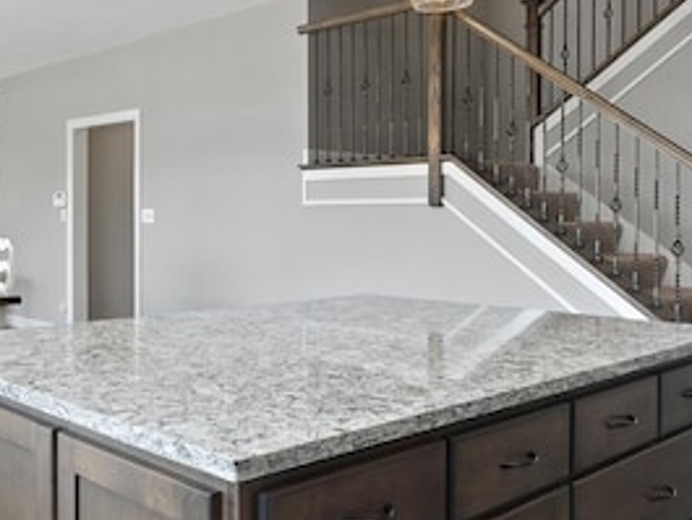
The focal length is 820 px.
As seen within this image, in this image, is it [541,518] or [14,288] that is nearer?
[541,518]

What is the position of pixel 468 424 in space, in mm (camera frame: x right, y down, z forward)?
(196, 276, 1461)

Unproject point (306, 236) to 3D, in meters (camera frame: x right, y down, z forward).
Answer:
(-0.28, -0.16, 5.44)

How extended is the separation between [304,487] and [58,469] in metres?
0.47

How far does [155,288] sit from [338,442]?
5.62m

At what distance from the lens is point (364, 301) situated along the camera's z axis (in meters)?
2.82

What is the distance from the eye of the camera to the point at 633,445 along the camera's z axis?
6.43ft

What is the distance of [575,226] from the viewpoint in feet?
15.7

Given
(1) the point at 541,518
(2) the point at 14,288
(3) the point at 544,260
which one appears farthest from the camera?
(2) the point at 14,288

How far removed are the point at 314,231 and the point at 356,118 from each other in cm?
93

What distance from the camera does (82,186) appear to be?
23.8ft

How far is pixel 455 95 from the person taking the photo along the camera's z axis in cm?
657

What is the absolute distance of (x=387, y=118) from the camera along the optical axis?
596 centimetres

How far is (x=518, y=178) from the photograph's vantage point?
5267mm

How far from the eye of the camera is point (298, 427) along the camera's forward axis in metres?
1.19

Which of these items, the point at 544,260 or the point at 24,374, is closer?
the point at 24,374

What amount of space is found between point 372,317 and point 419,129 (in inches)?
153

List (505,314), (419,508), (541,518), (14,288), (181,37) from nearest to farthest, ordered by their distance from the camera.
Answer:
(419,508), (541,518), (505,314), (181,37), (14,288)

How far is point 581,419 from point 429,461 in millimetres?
507

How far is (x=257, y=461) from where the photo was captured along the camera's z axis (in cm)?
105

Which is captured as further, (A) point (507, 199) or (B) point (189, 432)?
(A) point (507, 199)

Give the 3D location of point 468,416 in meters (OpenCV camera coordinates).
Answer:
(0.19, 0.25, 1.41)

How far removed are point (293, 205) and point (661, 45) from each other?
7.92 feet
